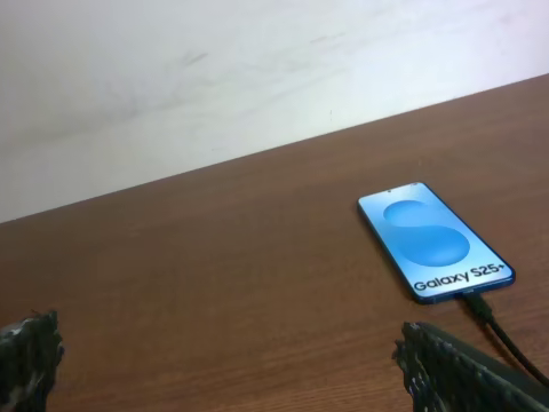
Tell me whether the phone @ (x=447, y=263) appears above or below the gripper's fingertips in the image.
In the image, the phone @ (x=447, y=263) is above the gripper's fingertips.
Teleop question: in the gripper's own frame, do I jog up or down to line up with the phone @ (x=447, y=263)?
The gripper should go down.
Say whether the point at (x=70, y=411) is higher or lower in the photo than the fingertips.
The point at (x=70, y=411) is lower in the photo.
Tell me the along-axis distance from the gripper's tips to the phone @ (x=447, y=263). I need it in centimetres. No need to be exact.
Around 18 cm forward.
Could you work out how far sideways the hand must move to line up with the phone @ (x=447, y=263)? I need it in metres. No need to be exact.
Roughly 0.17 m to the right.
